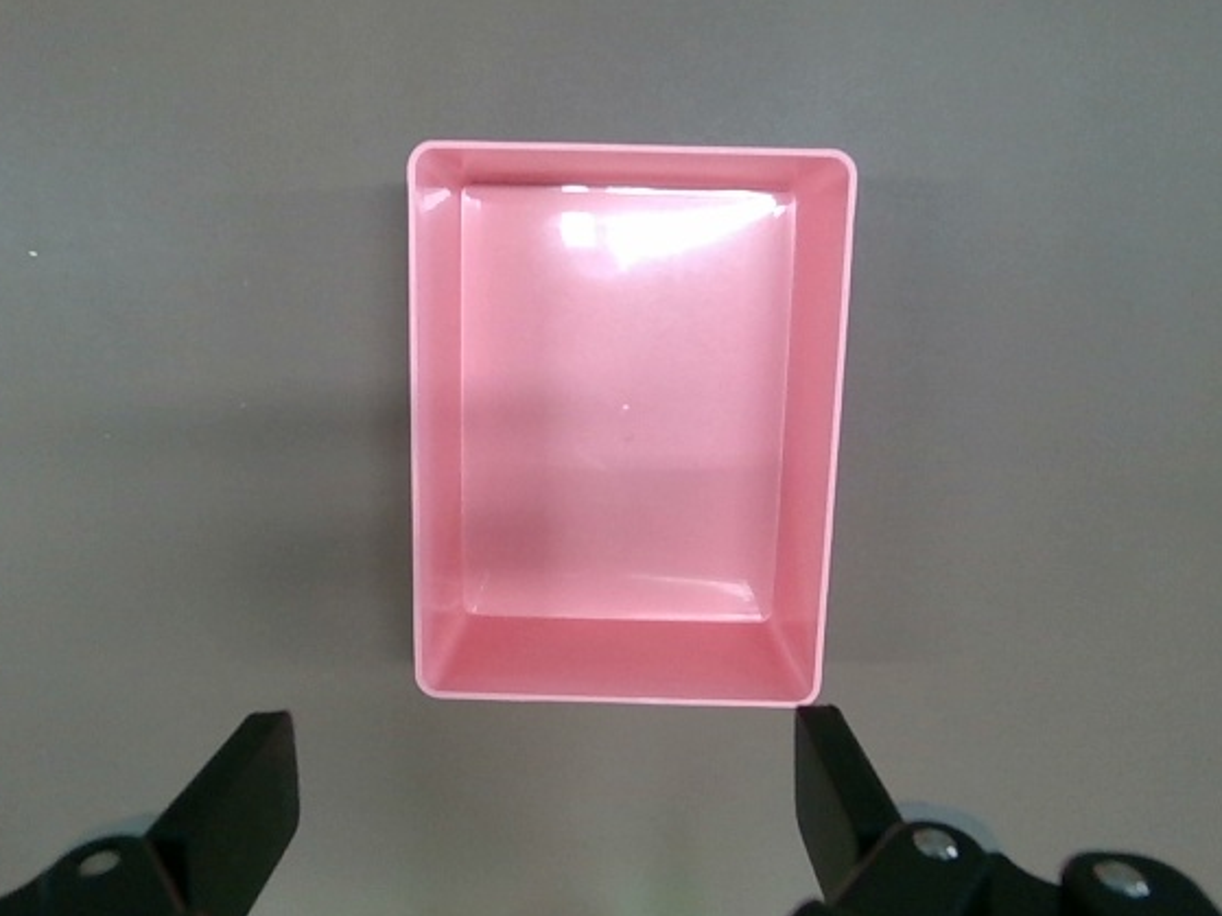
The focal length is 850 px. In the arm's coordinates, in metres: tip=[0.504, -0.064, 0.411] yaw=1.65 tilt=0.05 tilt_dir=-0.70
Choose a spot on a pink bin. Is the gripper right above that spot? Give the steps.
Pink bin: at (630, 425)
Spot straight below the gripper: (602, 408)
Gap right in the image ≈ 0.019 m
Gap up in the image ≈ -0.012 m
Image right, in the arm's axes = (cos(yaw), sin(yaw)) = (cos(1.65), sin(1.65)) = (-0.079, 0.997)
Image up, in the arm's axes = (-sin(yaw), cos(yaw)) = (-0.997, -0.079)
Move = gap right × image right + gap up × image up = 0.019 × (-0.079, 0.997) + (-0.012) × (-0.997, -0.079) = (0.010, 0.020) m
New position = tip + move = (0.504, -0.064) + (0.010, 0.020) = (0.514, -0.044) m
Length of the move = √(0.010² + 0.020²) = 0.022 m
Lined up (within 0.02 m)? 0.022 ≥ 0.02, so no
